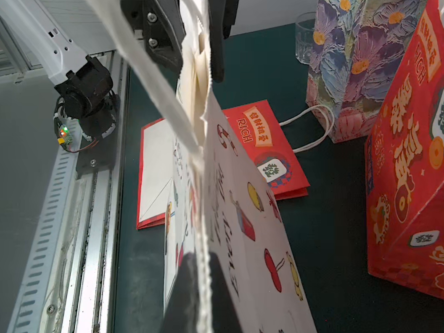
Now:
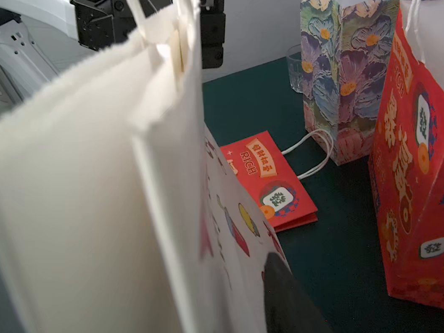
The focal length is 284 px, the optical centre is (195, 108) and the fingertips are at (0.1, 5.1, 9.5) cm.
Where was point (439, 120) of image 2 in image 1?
out of view
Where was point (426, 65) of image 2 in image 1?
out of view
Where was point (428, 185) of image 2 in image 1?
[437, 180]
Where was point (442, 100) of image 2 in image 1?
out of view
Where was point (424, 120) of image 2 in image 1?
out of view
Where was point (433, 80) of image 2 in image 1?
out of view
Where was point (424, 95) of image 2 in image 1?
out of view
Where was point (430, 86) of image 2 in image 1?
out of view
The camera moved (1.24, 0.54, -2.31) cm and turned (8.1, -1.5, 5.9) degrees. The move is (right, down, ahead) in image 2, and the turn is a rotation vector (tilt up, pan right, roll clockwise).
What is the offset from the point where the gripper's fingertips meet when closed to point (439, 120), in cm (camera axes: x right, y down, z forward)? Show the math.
Match in image 1: out of view, so can't triangulate
Estimated depth ~ 22.9 cm
Right of the camera = (x - centre x) * depth / focal length = (439 - 195) * 22.9 / 284 = 19.7 cm
Down from the camera = (y - centre y) * depth / focal length = (120 - 108) * 22.9 / 284 = 1.0 cm
From the fingertips = (right, down, depth) - fingertips = (19.7, 1.0, 22.9) - (0.1, 5.1, 9.5) = (19.6, -4.1, 13.4) cm
Between the fingers? no
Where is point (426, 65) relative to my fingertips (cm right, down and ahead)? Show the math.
Match in image 1: out of view, so can't triangulate
Estimated depth ~ 24.4 cm
Right of the camera ~ 19.8 cm
Down from the camera ~ -3.4 cm
From the fingertips = (right, down, depth) - fingertips = (19.8, -3.4, 24.4) - (0.1, 5.1, 9.5) = (19.7, -8.5, 14.9) cm
Between the fingers? no
